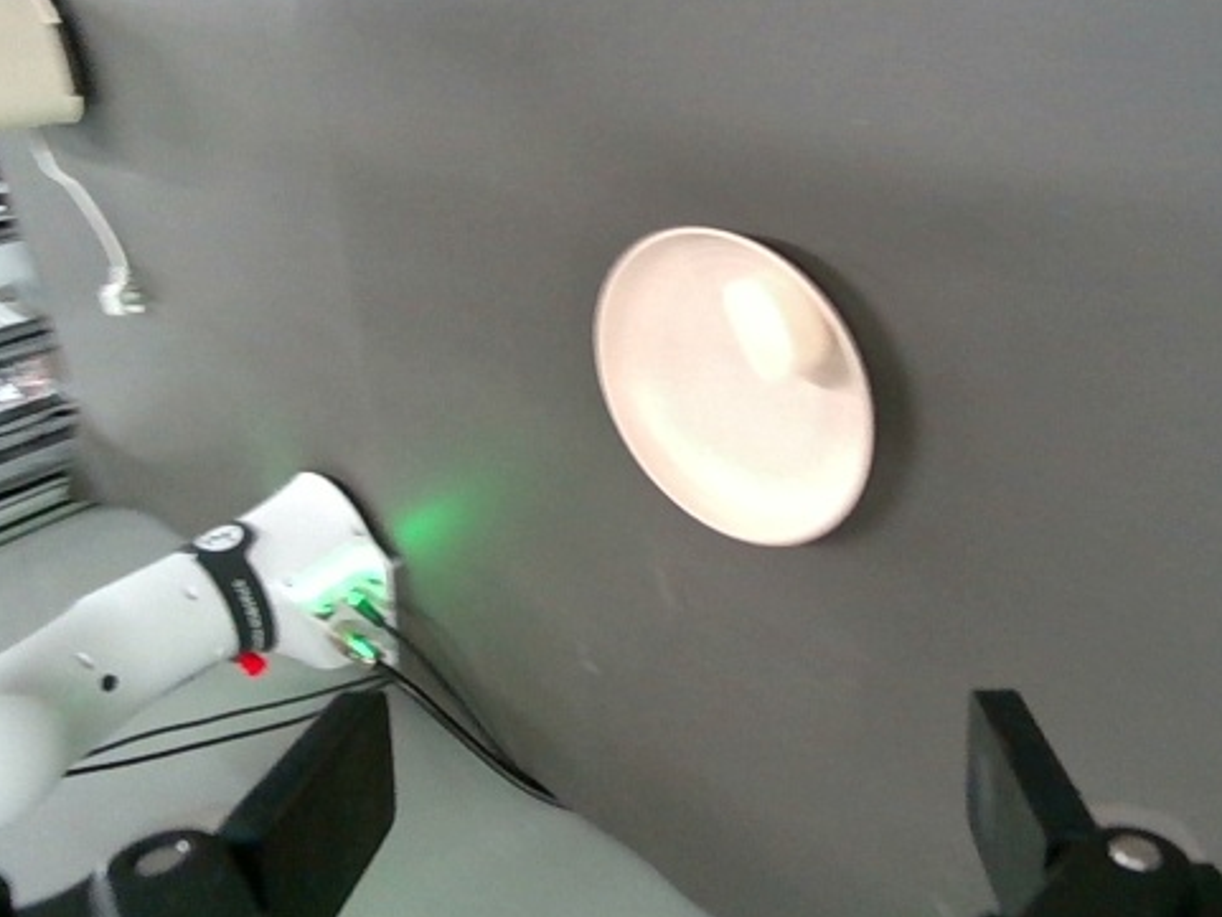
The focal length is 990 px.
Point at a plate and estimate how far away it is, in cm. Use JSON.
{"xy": [727, 361], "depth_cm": 59.5}
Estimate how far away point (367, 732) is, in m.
0.143
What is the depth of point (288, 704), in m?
1.065
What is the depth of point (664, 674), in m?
0.760
